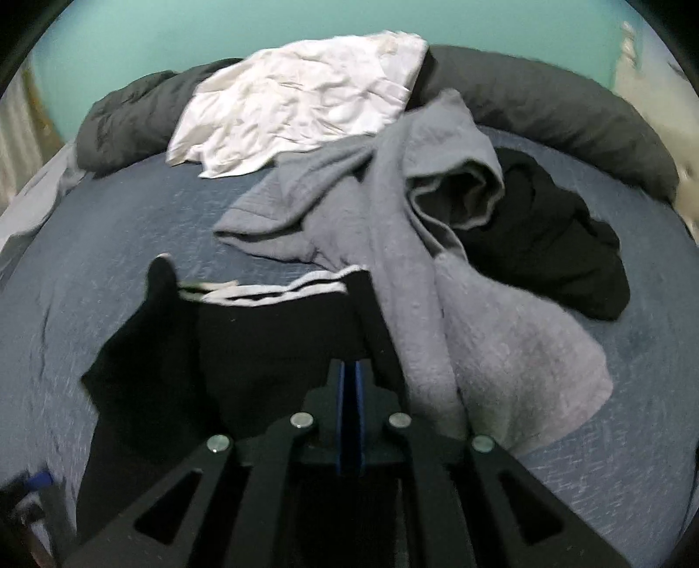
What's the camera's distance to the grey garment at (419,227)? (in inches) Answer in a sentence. In camera coordinates, the grey garment at (419,227) has a depth of 6.8 in.
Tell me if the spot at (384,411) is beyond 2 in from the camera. yep
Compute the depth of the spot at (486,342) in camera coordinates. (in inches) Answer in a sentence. The distance from the camera to the spot at (486,342) is 4.4 in.
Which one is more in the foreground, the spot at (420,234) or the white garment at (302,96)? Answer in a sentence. The nearer to the camera, of the spot at (420,234) and the white garment at (302,96), is the spot at (420,234).
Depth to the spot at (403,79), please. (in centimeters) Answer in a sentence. The distance from the camera to the spot at (403,79) is 34.7 cm.
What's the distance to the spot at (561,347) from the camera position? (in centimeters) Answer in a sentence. Measured from the camera, the spot at (561,347) is 10.0 cm away.
